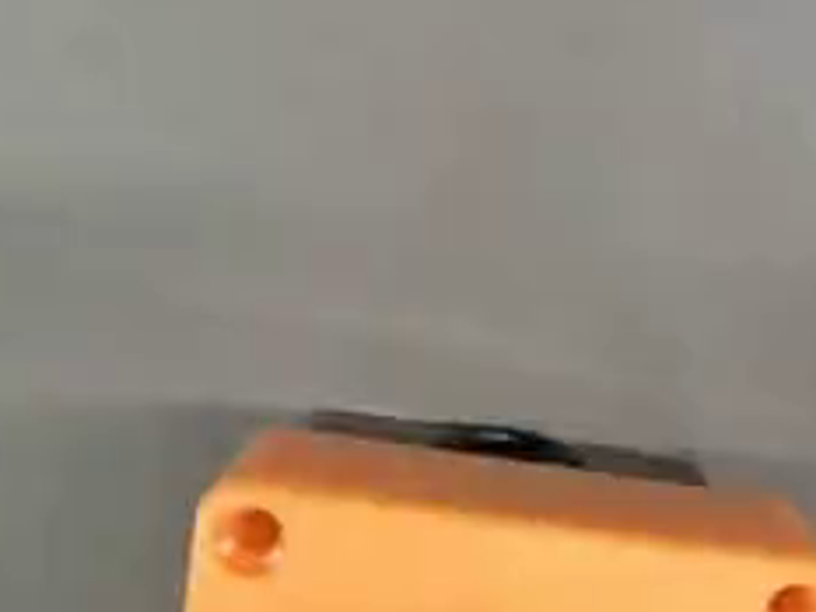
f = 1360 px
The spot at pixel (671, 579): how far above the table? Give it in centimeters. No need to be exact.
8 centimetres
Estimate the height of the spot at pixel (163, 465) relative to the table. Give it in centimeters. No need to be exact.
0 centimetres
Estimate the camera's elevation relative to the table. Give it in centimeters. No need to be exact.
23 centimetres
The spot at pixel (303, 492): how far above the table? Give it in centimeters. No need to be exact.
8 centimetres
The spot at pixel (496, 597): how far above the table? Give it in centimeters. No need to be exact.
8 centimetres
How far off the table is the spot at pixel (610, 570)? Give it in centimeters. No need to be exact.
8 centimetres
